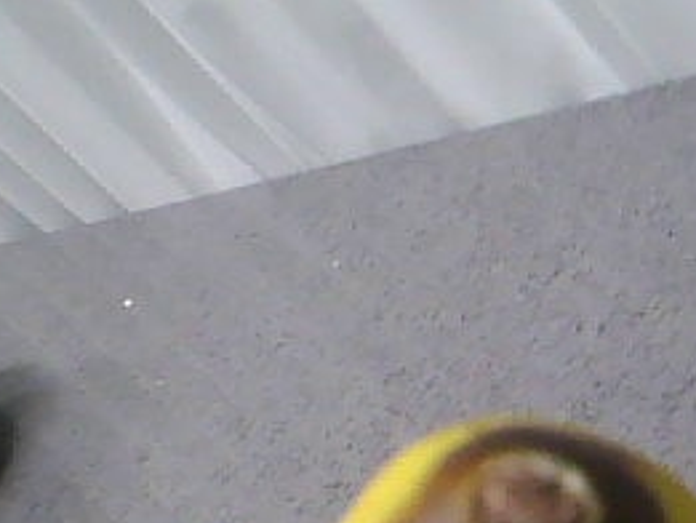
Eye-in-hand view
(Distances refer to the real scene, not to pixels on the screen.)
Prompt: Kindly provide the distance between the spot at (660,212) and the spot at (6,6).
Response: 53 cm

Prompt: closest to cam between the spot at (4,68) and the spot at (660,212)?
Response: the spot at (660,212)

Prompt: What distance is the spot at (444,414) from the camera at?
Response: 58 cm

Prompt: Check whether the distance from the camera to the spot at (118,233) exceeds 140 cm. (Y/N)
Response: N

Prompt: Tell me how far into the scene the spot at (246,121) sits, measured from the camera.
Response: 88 cm

